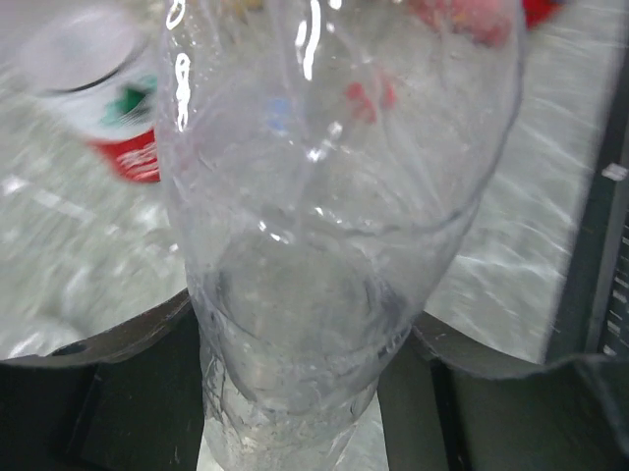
**Question:** From this vantage point, how far off is the spot at pixel (x=52, y=419)? No need to be exact.
**Answer:** 5 centimeters

**Question:** The spot at pixel (x=494, y=132) — depth? No need to be exact.
**Answer:** 31 centimeters

**Question:** Quick one: depth of the spot at pixel (x=371, y=429)? No need to be exact.
**Answer:** 23 centimeters

